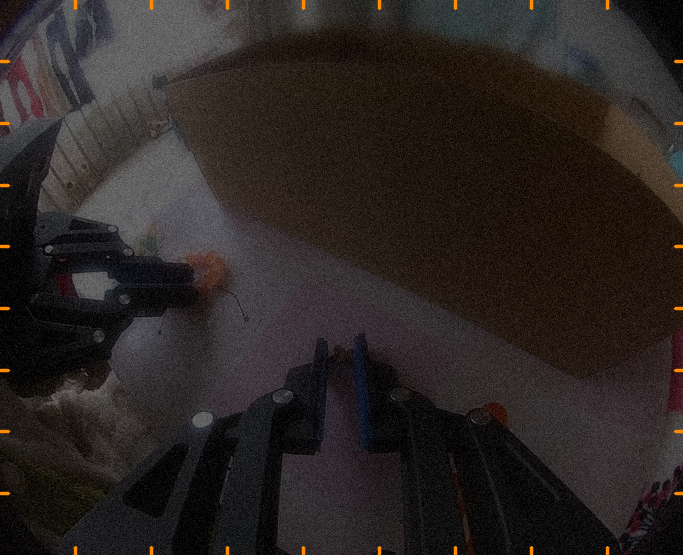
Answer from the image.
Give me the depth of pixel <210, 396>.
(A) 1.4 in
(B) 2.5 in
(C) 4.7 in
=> C
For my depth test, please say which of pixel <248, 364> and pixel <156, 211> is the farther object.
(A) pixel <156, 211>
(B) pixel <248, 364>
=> A
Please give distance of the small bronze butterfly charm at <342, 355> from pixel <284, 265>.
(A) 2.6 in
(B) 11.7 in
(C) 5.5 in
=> A
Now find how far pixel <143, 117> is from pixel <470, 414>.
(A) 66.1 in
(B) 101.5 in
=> B
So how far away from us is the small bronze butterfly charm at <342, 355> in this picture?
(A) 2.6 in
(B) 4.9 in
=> B
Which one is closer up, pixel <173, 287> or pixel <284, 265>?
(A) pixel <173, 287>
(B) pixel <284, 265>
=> A
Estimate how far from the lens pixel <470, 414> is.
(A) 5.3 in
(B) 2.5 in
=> B
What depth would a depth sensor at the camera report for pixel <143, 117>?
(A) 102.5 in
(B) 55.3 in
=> B
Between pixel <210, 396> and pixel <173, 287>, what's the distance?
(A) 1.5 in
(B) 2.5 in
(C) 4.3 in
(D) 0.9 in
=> B
